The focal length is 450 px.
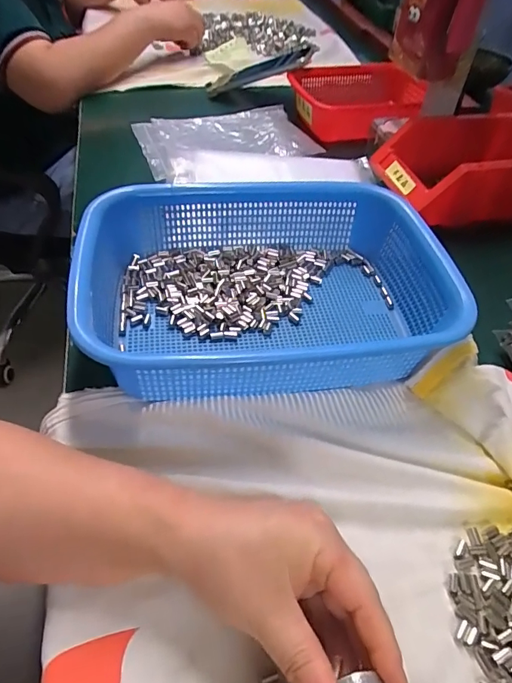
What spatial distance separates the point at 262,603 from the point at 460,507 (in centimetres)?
16.0

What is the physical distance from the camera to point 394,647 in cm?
19.9

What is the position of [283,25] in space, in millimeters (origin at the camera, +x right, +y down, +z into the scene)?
(57, -643, 916)

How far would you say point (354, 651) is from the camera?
218 millimetres

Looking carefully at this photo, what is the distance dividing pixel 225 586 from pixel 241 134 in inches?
23.64

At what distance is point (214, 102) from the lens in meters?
0.742

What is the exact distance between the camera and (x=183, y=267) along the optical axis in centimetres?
42.0

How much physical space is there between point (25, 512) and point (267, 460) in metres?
0.146

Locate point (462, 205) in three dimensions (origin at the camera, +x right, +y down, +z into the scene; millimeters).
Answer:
(225, -148, 487)

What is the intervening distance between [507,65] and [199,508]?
909 mm

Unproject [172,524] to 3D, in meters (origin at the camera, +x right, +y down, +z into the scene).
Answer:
(-0.042, 0.091, 0.224)

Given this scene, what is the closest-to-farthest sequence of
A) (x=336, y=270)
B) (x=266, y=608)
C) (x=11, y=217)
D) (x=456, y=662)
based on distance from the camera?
(x=266, y=608)
(x=456, y=662)
(x=336, y=270)
(x=11, y=217)

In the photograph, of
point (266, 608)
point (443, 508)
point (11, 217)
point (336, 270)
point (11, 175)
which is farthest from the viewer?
point (11, 217)

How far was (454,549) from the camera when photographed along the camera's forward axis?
0.933ft

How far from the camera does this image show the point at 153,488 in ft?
0.783

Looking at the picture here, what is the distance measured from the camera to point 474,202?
0.488m

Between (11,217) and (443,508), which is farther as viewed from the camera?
(11,217)

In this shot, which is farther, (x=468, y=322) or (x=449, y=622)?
(x=468, y=322)

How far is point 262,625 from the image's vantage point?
0.204 meters

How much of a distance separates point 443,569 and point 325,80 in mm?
706

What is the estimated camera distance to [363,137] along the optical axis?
2.117 feet

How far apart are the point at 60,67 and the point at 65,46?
47 mm

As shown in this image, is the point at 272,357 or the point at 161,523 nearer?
the point at 161,523
